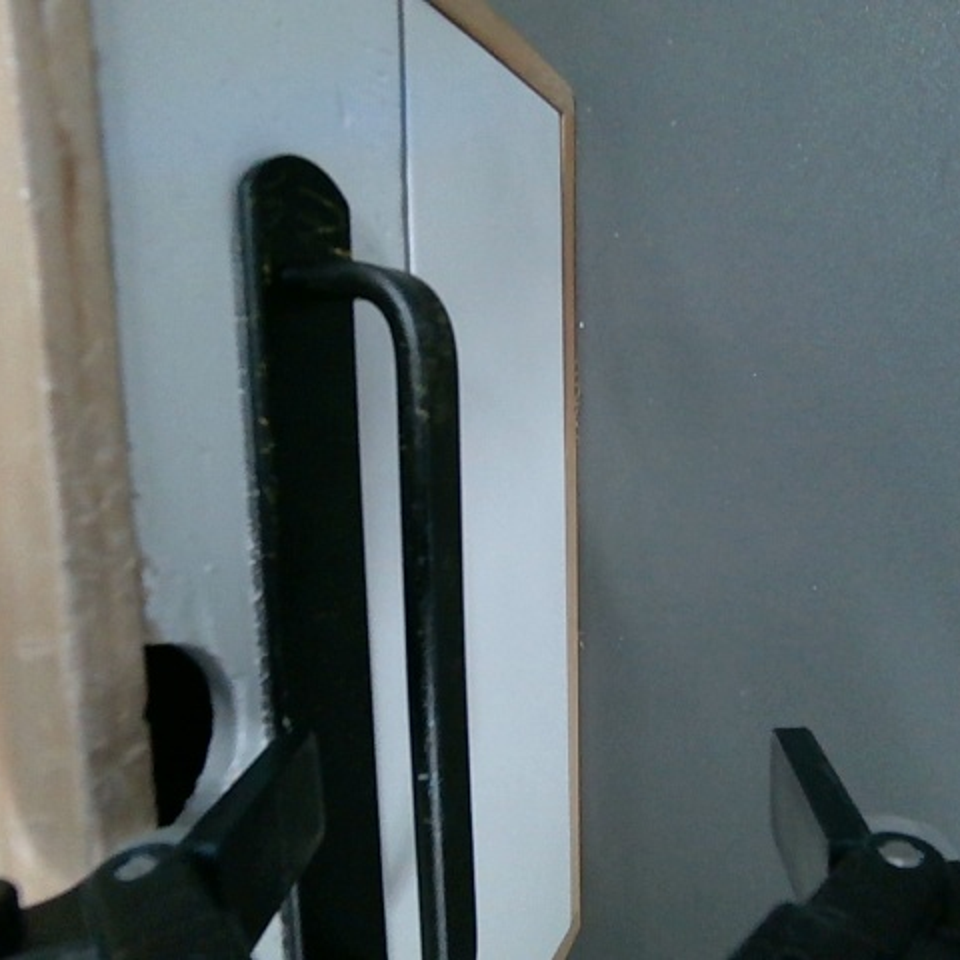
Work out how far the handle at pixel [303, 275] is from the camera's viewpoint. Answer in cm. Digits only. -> 15
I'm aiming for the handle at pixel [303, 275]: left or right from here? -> left
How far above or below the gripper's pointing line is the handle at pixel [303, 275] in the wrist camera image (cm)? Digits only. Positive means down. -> -10
